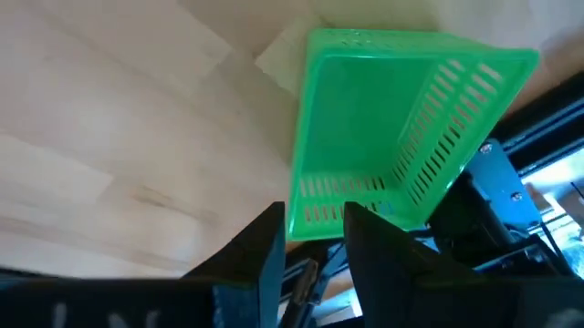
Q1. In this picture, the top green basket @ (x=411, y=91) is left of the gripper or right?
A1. right

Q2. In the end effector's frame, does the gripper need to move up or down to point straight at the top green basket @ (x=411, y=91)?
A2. up

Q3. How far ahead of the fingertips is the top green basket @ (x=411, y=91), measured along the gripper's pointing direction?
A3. 0.114m

